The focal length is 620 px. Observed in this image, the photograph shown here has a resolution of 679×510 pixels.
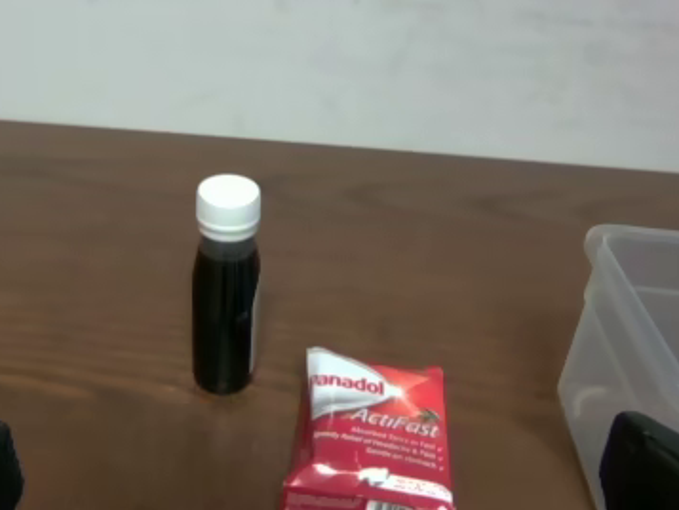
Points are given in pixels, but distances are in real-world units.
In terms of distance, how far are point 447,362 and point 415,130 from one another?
291 mm

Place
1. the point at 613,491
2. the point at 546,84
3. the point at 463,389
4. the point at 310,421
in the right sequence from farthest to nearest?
the point at 546,84 > the point at 463,389 > the point at 310,421 > the point at 613,491

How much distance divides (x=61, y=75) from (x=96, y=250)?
22.6 centimetres

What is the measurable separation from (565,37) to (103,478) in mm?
505

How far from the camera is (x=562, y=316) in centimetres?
41.7

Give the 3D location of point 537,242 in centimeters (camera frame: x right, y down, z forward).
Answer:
(15.4, -1.0, 49.5)

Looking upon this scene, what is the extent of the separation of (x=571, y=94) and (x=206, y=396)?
0.444 metres

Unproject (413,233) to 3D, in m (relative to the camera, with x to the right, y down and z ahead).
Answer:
(0.057, -0.018, 0.485)

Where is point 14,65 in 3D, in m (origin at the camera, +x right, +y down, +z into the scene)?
(-0.300, -0.174, 0.540)

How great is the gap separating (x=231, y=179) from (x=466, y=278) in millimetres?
215

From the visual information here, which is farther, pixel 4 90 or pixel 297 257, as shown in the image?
pixel 4 90

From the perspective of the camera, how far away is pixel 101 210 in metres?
0.465

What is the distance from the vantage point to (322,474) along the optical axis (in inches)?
9.98

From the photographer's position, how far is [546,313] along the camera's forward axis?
419mm

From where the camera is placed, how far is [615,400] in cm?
28.6

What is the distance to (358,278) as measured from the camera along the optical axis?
0.428m

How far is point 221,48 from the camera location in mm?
541

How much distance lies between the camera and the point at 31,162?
51.4 centimetres

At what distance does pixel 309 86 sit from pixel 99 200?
8.50 inches

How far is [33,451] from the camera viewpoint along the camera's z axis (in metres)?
0.281

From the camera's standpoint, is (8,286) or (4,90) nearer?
(8,286)

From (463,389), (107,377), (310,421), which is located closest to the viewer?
(310,421)

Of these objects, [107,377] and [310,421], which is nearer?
[310,421]
